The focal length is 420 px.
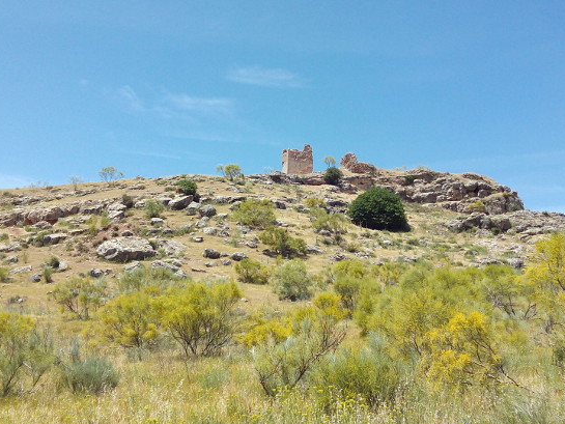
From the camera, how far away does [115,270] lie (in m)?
26.3

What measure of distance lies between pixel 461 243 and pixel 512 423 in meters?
38.8

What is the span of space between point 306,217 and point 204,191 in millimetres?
12166

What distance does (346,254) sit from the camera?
31.9 m

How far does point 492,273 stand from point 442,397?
13.9 m

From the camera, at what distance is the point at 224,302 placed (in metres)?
11.5

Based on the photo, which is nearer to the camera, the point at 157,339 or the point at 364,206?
the point at 157,339

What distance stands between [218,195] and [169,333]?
33.2m

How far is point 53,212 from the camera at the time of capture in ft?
132

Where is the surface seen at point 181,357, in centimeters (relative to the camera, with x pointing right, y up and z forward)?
(-256, -372, 1082)

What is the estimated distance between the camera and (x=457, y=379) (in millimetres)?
5844

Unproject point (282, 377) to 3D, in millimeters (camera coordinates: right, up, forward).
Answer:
(10, -2522, 6333)

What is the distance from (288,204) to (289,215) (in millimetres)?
4315

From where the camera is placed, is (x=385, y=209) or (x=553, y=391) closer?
(x=553, y=391)

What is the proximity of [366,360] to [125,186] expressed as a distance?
50.1 metres

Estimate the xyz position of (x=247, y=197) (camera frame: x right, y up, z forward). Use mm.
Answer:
(-3649, 1505, 44269)

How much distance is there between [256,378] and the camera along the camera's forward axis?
6.67m

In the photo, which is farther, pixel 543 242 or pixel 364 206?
pixel 364 206

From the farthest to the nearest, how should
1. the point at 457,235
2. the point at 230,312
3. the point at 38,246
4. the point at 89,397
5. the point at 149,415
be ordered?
the point at 457,235 > the point at 38,246 > the point at 230,312 > the point at 89,397 > the point at 149,415

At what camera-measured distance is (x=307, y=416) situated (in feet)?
14.2

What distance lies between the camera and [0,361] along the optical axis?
723 cm

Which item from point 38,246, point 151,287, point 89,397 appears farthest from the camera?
point 38,246

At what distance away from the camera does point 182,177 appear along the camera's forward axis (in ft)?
175
